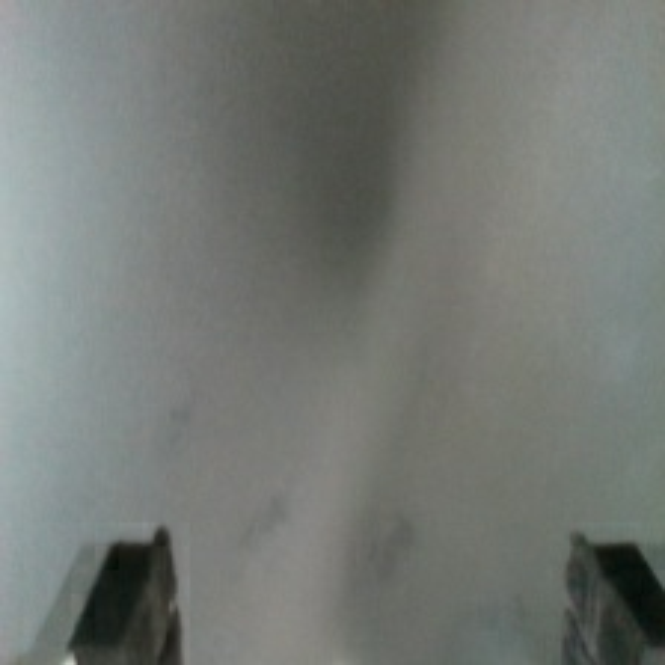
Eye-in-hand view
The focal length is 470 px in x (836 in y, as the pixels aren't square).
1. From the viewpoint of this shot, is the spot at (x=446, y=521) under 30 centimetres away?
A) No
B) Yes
B
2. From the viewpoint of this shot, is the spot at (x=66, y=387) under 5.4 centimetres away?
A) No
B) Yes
A
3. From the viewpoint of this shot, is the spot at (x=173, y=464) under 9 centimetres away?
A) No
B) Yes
A
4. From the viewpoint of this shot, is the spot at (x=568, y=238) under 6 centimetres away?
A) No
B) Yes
A
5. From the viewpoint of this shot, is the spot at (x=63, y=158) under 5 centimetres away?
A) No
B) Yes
A
